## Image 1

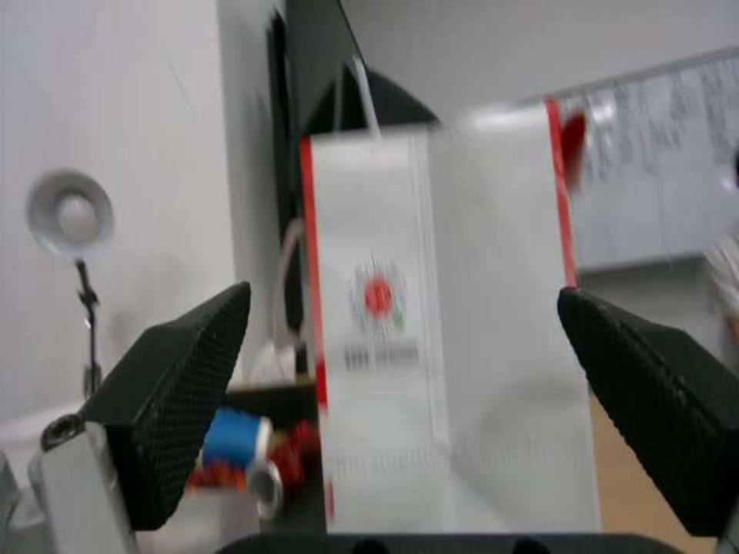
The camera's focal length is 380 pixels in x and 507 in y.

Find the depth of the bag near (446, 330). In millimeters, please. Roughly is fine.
285 mm.
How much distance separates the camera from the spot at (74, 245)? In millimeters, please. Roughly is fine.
670 mm.
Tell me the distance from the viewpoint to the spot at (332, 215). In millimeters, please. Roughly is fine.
295 mm.
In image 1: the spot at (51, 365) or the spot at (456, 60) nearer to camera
The spot at (51, 365).
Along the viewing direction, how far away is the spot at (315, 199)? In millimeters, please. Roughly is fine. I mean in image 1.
295 mm.
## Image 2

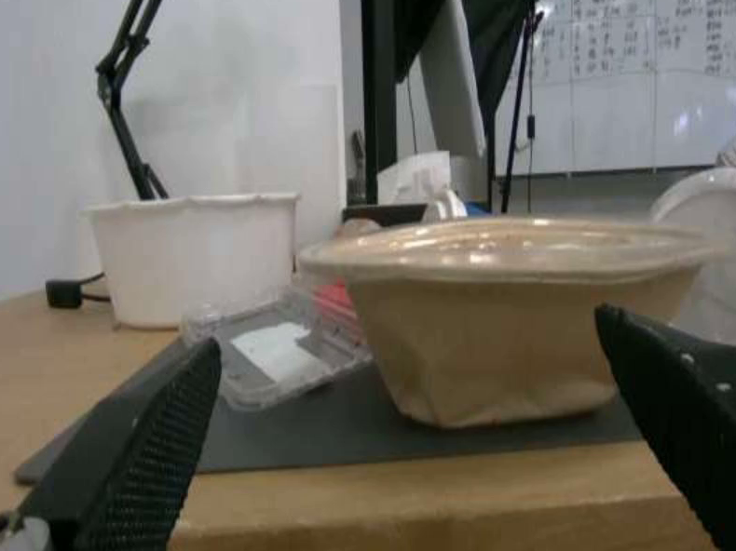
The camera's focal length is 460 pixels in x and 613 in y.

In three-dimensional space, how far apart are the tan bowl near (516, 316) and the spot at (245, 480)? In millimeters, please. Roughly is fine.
121 mm.
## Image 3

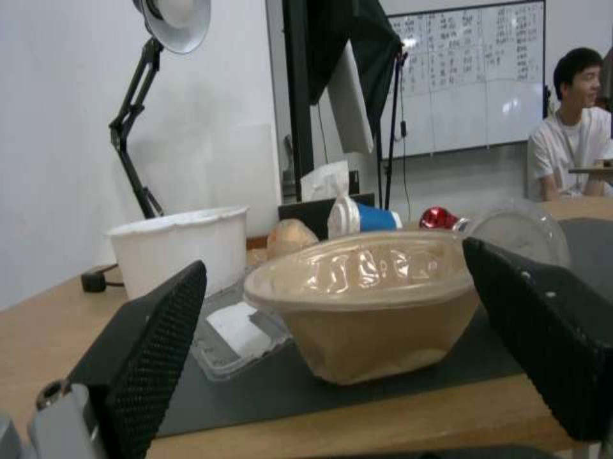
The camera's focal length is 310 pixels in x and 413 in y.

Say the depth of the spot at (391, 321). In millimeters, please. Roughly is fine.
203 mm.
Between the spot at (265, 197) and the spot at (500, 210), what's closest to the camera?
The spot at (500, 210).
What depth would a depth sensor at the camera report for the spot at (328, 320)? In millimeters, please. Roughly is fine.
199 mm.
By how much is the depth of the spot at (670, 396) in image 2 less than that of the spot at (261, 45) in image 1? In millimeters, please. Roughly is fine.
1047 mm.
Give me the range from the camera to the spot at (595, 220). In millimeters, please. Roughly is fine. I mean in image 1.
2356 mm.
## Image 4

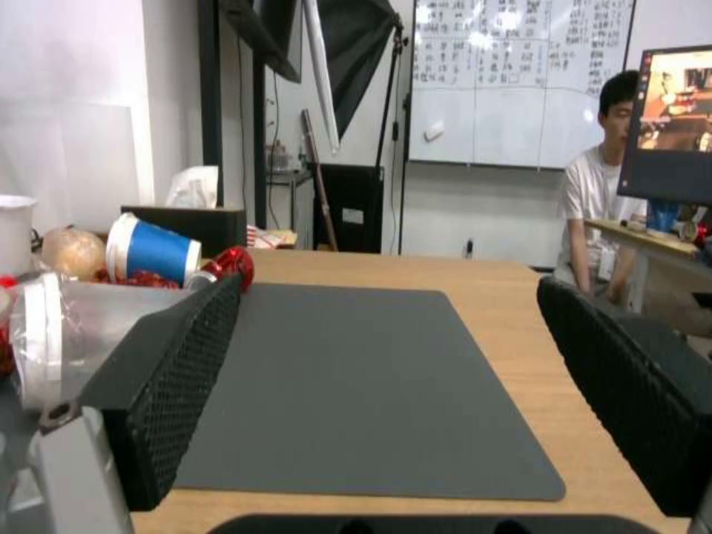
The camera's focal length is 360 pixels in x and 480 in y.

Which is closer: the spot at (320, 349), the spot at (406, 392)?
The spot at (406, 392).
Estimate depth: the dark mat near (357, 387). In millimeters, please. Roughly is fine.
375 mm.
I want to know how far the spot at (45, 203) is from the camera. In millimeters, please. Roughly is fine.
827 mm.
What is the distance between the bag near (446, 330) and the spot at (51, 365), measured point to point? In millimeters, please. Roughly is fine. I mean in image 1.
1212 mm.
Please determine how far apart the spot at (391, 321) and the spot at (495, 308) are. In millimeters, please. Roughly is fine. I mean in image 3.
101 mm.
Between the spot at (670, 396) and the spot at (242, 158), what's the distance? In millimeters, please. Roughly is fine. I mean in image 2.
761 mm.
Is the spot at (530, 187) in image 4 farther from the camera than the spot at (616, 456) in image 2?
Yes.
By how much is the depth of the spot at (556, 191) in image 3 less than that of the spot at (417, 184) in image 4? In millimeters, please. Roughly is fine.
1043 mm.
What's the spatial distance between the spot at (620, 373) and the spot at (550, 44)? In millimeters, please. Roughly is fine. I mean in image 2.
2818 mm.
